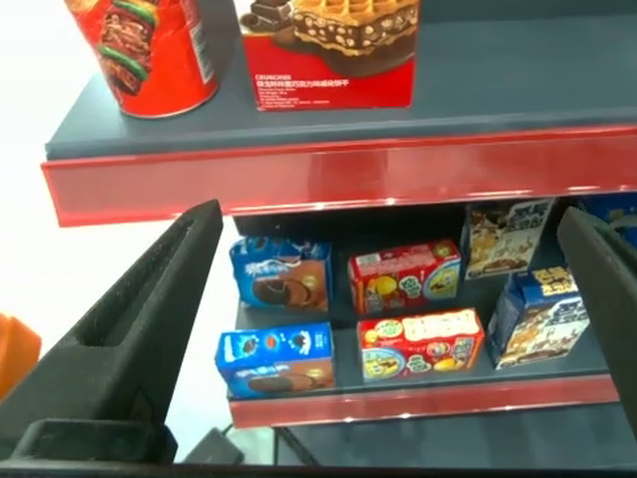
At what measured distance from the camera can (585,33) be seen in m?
0.315

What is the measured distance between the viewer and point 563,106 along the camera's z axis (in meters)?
0.251

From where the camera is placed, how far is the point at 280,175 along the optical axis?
25.8cm

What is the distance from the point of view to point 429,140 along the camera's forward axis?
24.7cm

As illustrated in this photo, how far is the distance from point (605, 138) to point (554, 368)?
0.397 metres

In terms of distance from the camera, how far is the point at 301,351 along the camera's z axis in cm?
50.2

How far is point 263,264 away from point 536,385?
394 millimetres

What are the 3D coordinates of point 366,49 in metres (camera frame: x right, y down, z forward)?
(0.027, -0.104, 0.237)

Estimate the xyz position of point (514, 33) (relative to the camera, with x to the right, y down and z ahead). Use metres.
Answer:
(0.150, -0.157, 0.320)

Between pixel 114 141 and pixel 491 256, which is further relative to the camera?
pixel 491 256

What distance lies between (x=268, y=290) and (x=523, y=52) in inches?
17.14

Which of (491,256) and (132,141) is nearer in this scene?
(132,141)

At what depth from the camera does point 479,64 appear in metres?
0.290

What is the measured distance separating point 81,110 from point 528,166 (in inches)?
11.01

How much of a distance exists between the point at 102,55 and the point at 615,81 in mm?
314

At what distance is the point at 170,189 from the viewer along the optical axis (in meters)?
0.264

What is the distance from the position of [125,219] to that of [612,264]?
25.6 cm

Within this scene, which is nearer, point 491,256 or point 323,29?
point 323,29

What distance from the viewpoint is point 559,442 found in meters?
0.746

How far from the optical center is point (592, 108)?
248 millimetres

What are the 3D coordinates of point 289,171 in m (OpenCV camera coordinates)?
(-0.016, -0.039, 0.257)
